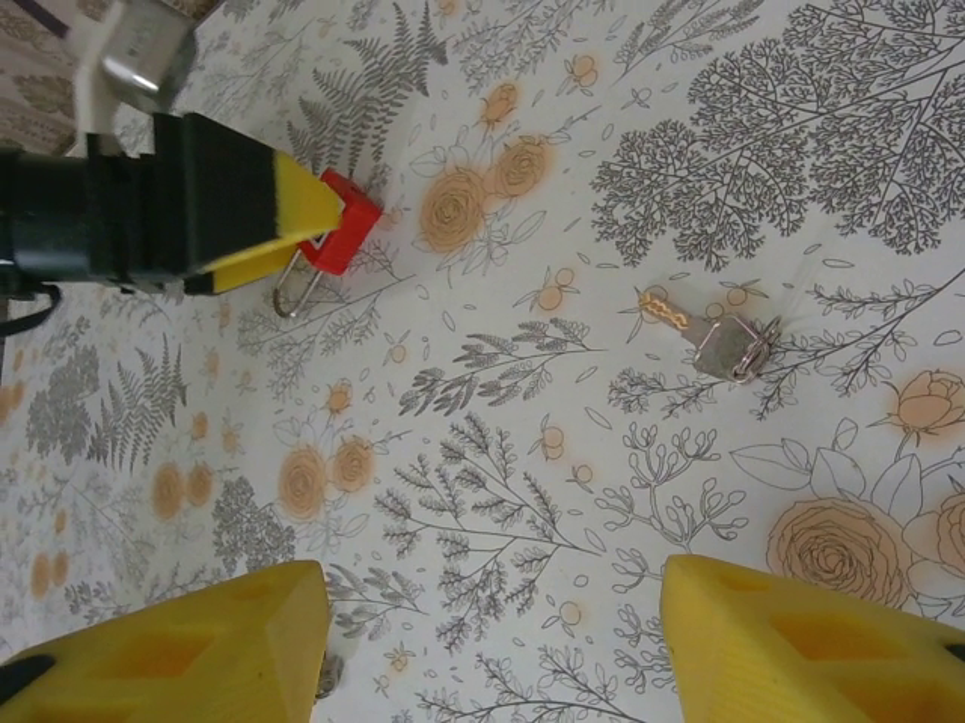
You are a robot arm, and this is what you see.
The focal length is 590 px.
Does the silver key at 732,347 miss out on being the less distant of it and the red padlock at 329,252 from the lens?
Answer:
No.
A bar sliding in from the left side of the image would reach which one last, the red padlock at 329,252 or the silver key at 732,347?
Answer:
The silver key.
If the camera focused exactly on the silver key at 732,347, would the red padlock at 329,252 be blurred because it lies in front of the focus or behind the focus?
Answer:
Behind the focus.
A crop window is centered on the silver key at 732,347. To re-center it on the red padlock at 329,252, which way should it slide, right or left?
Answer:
Left.
